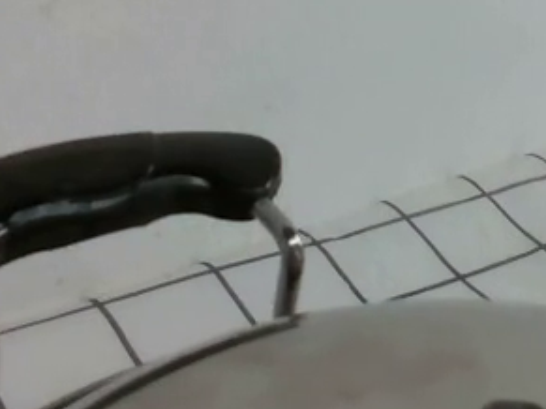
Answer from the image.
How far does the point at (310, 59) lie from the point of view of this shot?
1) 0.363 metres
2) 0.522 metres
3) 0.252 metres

2

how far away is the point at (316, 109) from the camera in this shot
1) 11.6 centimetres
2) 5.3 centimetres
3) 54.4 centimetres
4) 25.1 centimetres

3

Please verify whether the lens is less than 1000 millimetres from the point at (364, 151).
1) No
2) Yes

2

